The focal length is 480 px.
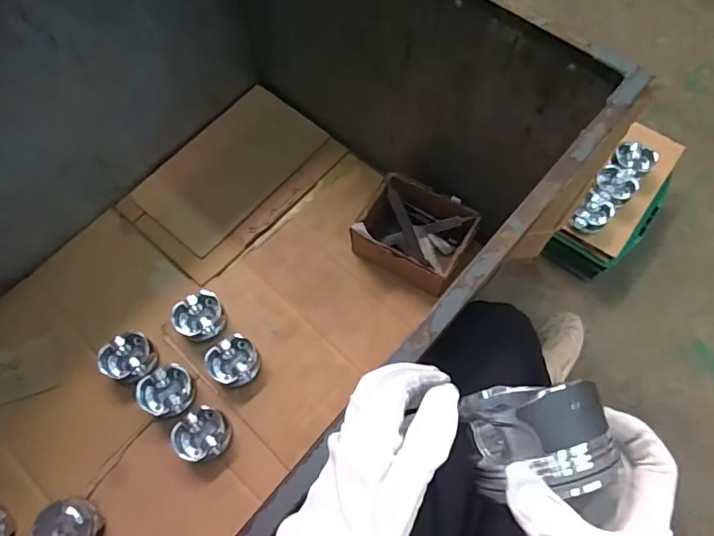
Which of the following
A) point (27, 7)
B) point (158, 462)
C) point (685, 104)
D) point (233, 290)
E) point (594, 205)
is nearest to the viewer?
point (27, 7)

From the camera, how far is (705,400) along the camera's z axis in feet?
3.302

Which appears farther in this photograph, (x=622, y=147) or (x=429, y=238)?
(x=622, y=147)

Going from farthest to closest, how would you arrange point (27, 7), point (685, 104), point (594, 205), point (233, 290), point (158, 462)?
point (685, 104) → point (594, 205) → point (233, 290) → point (158, 462) → point (27, 7)

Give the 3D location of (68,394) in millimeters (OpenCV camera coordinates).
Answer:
(-525, 230, 876)

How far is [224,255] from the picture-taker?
37.36 inches

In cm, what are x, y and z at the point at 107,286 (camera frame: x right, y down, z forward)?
(-48.0, 3.6, 92.4)

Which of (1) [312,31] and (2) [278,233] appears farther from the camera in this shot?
(2) [278,233]

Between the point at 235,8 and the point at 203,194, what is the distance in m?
0.367

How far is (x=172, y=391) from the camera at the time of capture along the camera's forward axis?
0.836 m

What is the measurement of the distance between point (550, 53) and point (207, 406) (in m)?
0.733

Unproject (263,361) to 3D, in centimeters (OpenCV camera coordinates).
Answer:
(-16.7, 16.7, 85.8)

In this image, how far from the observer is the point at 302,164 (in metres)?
1.033

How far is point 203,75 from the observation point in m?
0.985

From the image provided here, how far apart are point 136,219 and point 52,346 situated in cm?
28.3

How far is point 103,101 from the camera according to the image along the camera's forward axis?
2.611 ft

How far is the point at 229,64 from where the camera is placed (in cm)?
102.3

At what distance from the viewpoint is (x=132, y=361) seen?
81.7 cm

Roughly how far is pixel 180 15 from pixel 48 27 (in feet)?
0.816

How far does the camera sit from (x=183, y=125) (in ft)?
3.326

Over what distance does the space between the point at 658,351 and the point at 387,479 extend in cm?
101.0

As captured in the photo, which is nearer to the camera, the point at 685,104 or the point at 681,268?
the point at 681,268

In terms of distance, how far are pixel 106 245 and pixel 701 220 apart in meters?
1.344
